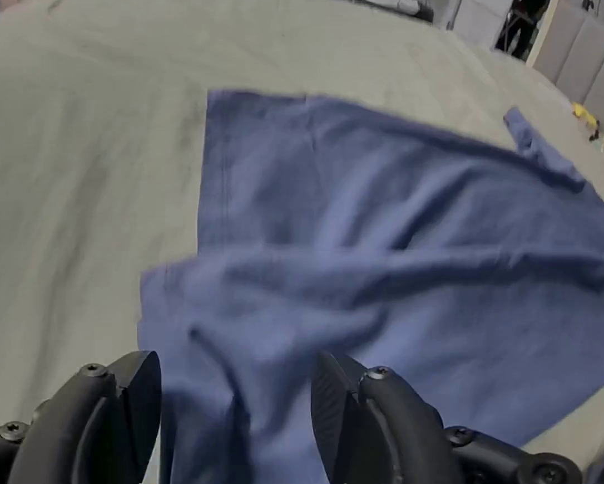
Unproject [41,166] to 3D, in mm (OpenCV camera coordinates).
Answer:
(-209, -59, 191)

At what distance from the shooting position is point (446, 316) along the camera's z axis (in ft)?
0.620

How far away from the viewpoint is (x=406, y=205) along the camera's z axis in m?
0.256

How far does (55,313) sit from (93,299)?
0.082 ft

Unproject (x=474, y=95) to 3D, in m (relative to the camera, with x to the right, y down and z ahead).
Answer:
(0.328, -0.253, 0.494)

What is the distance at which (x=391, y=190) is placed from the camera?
0.264 m

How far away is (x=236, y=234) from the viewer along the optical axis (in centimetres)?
20.1

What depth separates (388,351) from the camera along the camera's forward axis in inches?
6.68

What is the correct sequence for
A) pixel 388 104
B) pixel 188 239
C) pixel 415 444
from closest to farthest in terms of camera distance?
pixel 415 444
pixel 188 239
pixel 388 104

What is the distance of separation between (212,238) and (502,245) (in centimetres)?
25.1

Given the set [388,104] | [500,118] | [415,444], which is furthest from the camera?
[500,118]

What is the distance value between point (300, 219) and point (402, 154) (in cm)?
14.6

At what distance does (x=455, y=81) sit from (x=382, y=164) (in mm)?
393

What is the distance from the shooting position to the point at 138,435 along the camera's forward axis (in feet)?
0.263

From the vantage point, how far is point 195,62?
1.092 feet

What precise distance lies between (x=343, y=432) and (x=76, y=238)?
0.614ft

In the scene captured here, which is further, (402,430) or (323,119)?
(323,119)

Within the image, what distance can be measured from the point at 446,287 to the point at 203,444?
0.171m

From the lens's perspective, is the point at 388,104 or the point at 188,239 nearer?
the point at 188,239

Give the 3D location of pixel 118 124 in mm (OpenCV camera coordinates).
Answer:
(-163, -106, 238)

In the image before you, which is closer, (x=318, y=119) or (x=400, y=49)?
(x=318, y=119)

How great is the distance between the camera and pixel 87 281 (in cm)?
15.5

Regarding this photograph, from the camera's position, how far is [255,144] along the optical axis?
0.841ft
